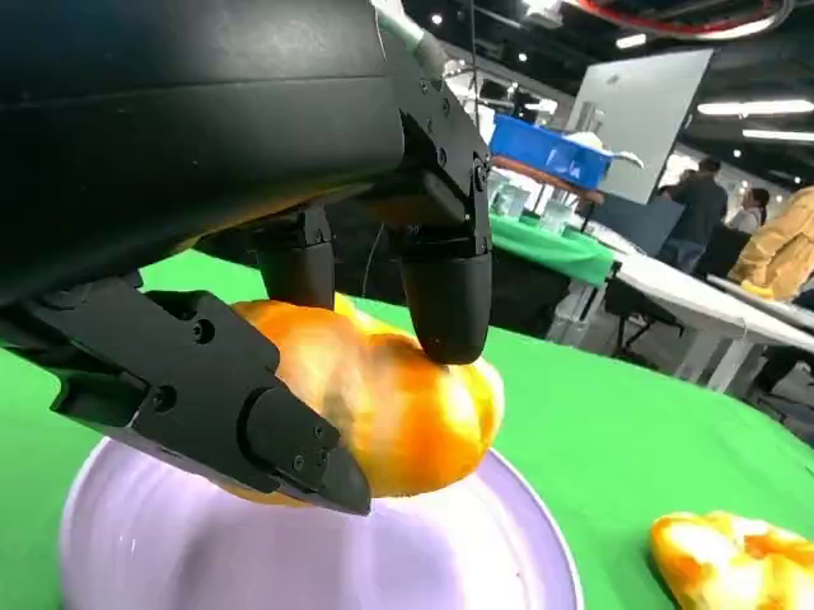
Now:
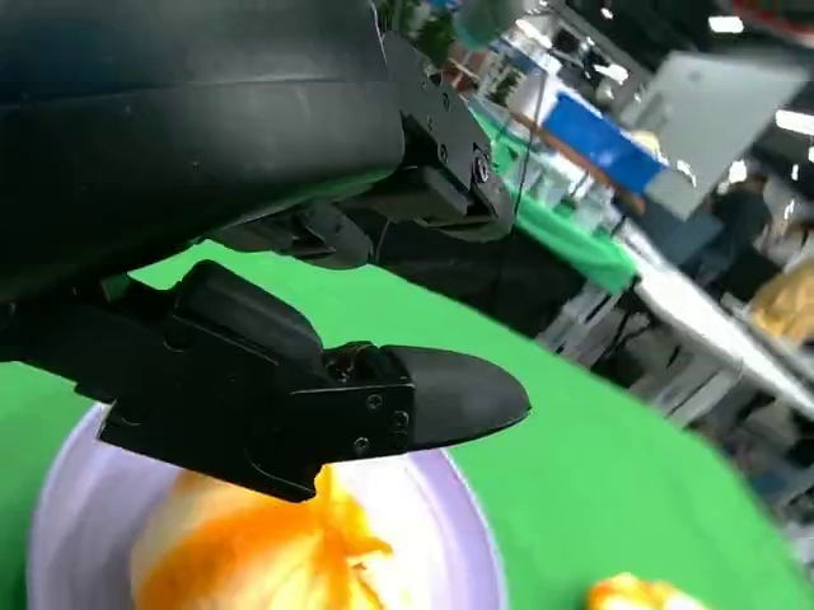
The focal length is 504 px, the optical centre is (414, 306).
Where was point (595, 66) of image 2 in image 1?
[527, 106]
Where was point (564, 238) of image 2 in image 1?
[536, 244]
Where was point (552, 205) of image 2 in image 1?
[516, 216]
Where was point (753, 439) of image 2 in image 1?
[784, 408]
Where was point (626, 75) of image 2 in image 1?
[555, 105]
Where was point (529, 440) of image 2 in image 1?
[552, 417]
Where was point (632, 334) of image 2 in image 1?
[634, 337]
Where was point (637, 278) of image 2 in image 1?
[618, 265]
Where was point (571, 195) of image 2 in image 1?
[533, 210]
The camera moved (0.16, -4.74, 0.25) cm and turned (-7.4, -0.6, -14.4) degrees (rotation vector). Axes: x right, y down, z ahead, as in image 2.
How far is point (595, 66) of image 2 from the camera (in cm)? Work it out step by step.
Match in image 1: (527, 106)
Lens distortion: small
Without the rotation = (527, 106) rotated by (7.4, 0.6, 14.4) degrees = (597, 64)
Shift in x = 597 - 595 = 2 px, too small to triangulate
Estimated depth ≈ 556.6 cm
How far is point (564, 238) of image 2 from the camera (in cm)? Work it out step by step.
Match in image 1: (536, 244)
Lens distortion: small
Without the rotation = (536, 244) rotated by (7.4, 0.6, 14.4) degrees = (564, 211)
Shift in y = 211 - 238 = -27 px
Pixels from centre = 211 - 306 = -95 px
Depth = (focal length * move down - pixels from centre * move ahead) / shift = (504 * (-4.74) - (-95) * 0.25) / (-27) = (-2388.96 - (-23.75)) / (-27) = -2365.21 / (-27) = 87.6 cm
